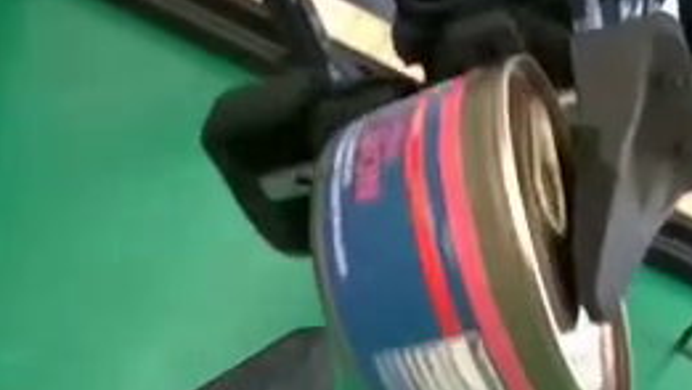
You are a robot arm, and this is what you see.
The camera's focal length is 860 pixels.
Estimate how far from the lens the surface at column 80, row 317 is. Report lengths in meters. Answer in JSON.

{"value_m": 0.407}

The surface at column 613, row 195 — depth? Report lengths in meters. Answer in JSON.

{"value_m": 0.198}

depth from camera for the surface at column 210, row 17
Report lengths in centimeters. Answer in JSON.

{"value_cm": 66.8}

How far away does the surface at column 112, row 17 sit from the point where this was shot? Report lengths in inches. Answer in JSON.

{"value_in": 24.8}

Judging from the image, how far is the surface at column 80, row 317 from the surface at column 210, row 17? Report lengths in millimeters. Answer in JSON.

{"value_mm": 320}

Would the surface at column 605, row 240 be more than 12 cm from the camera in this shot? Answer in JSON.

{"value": true}

